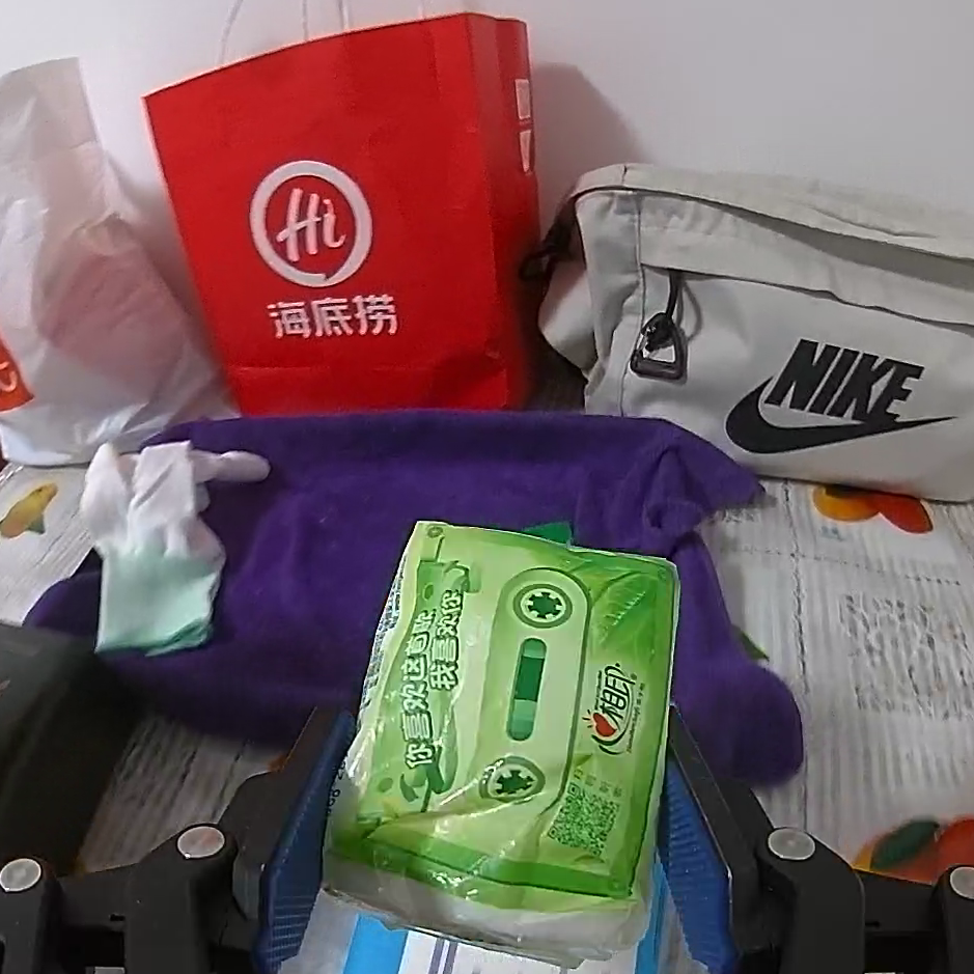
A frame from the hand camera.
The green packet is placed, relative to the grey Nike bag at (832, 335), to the left in this shot.
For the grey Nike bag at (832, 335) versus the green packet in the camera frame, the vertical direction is up.
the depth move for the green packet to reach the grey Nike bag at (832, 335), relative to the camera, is farther
